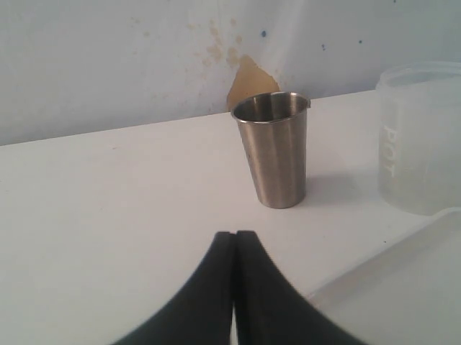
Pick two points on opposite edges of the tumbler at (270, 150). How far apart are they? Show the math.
Actual size ~ 14.2 cm
Edge pixels: (270, 93), (270, 208)
Size in the image = 208 - 93 = 115 px
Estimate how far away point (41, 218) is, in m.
0.510
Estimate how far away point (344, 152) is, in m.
0.537
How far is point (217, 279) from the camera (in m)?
0.084
